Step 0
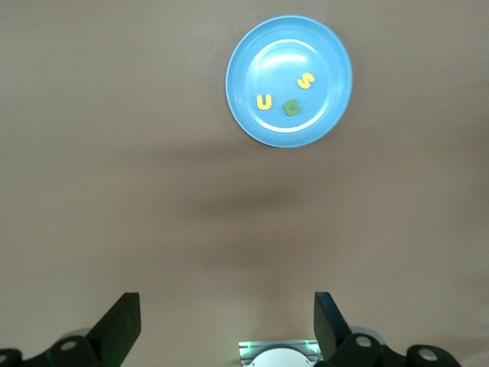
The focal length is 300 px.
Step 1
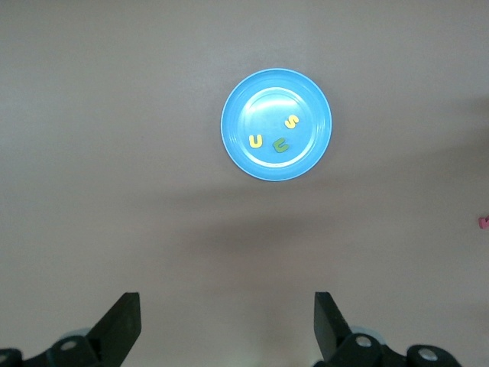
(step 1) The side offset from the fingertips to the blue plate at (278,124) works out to 2.6 inches right.
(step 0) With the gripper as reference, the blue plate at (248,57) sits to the right.
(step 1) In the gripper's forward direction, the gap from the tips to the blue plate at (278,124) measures 15.5 inches.
